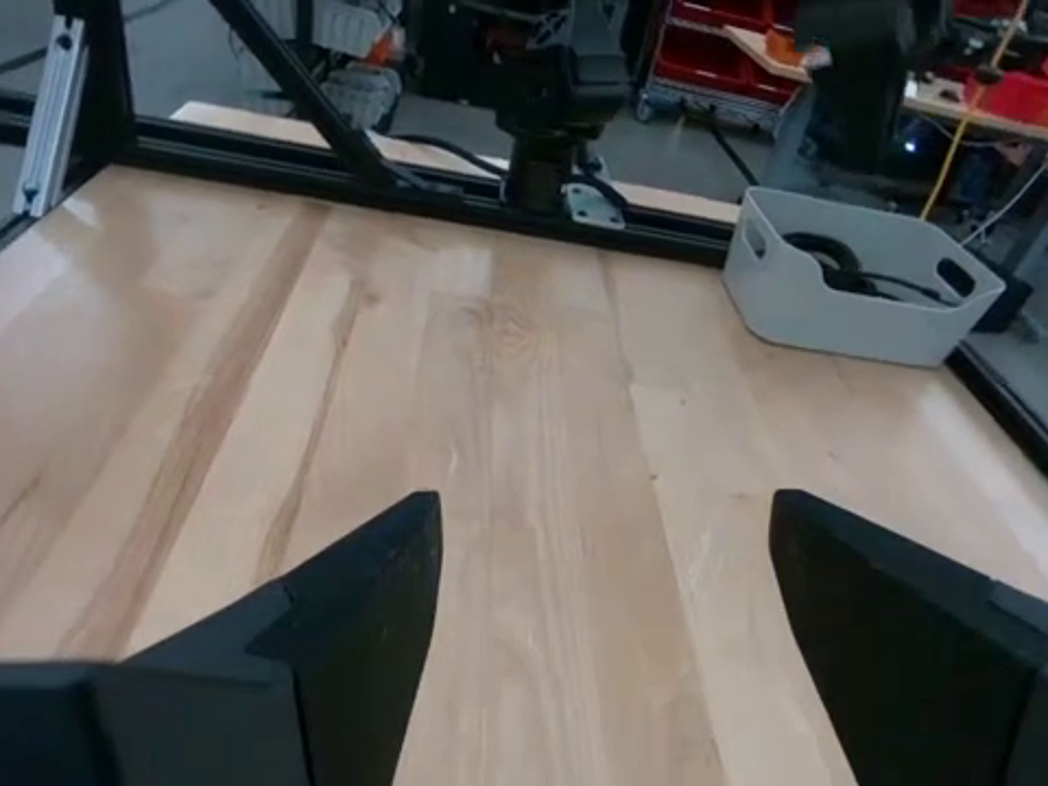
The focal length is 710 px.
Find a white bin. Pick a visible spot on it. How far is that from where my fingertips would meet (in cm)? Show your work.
Where the fingertips would meet: at (603, 515), depth ≈ 10.9 cm
White bin: at (806, 315), depth ≈ 53.8 cm
Ahead = object depth − fingertip depth = 53.8 − 10.9 = 42.9 cm
Right of the fingertips ≈ 19.7 cm
Down from the fingertips ≈ -7.9 cm
Straight-line distance = √(ahead² + right² + down²) = √(42.9² + 19.7² + (-7.9)²) = 47.9 cm
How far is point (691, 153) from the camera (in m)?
3.558
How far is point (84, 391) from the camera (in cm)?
36.2
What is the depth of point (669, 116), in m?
3.855
